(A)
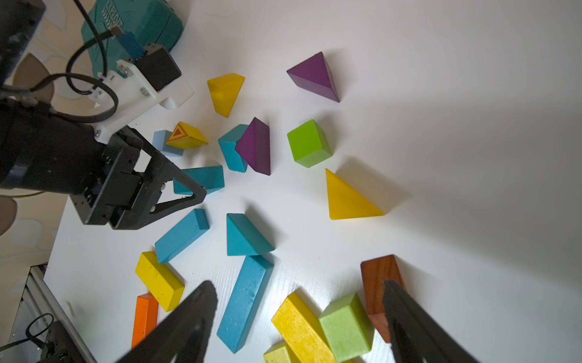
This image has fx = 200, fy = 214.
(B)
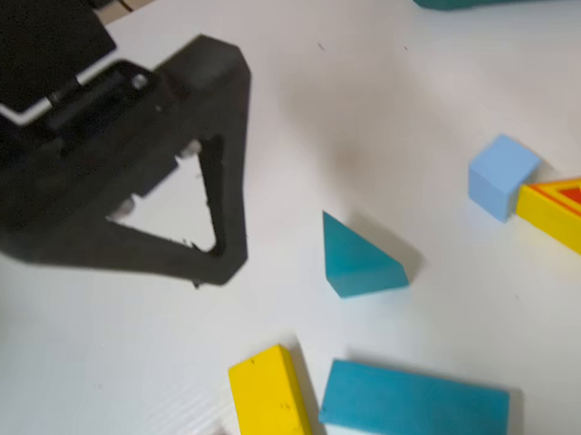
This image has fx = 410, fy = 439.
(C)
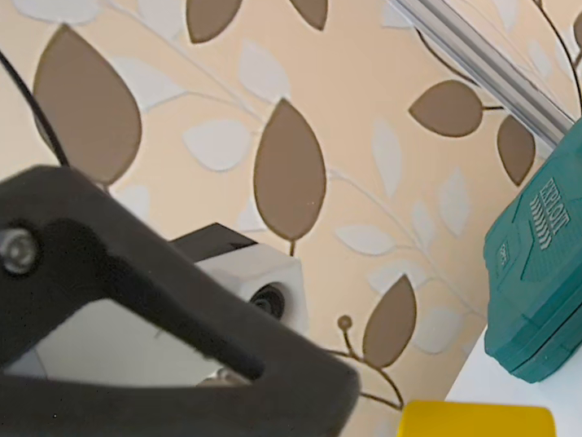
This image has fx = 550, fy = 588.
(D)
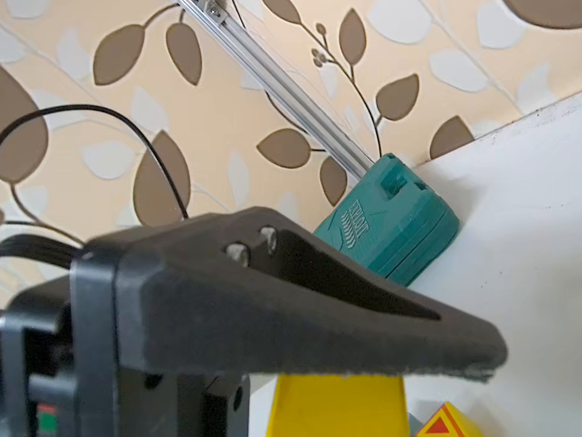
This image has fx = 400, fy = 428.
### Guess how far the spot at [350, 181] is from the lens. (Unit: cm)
77.9 centimeters

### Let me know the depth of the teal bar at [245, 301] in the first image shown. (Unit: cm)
21.0 centimeters

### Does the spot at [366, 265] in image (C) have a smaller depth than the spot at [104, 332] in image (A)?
nope

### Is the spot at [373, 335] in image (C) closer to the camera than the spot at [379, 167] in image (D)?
nope

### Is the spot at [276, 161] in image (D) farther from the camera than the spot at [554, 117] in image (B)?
yep

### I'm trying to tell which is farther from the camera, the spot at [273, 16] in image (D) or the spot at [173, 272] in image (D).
the spot at [273, 16] in image (D)

